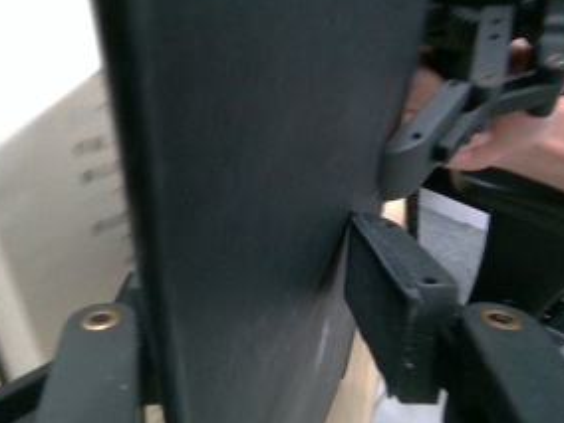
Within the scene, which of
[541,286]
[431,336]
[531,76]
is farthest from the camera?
[541,286]

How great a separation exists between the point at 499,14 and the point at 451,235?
199.4 cm

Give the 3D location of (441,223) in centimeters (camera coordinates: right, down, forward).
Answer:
(73.4, 5.8, 209.4)

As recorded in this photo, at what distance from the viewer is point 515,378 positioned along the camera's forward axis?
56 millimetres

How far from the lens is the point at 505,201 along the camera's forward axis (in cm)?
39.9

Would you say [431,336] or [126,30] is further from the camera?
[431,336]

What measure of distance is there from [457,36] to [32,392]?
0.633 feet

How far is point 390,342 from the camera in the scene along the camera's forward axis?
0.077 metres

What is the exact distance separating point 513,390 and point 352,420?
200mm

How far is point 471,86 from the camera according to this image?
15.1 centimetres

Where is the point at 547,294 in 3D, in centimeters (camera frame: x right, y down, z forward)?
(26.4, 8.4, 46.0)

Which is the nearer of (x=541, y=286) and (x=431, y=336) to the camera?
(x=431, y=336)

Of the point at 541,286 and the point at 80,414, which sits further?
the point at 541,286

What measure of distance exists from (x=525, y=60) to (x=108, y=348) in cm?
17.8

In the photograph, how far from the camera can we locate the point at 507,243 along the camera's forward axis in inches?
17.81

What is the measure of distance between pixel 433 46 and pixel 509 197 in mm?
243

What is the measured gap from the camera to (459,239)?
79.98 inches

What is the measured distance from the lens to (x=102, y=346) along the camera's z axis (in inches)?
2.49

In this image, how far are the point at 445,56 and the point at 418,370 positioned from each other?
16.8cm

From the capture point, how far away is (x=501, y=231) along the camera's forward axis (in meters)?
0.450

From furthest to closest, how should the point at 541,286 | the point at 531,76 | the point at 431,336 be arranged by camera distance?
1. the point at 541,286
2. the point at 531,76
3. the point at 431,336

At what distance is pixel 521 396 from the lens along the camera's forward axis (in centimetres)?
5.3

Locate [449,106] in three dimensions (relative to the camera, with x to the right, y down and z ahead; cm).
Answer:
(5.2, -3.3, 14.2)
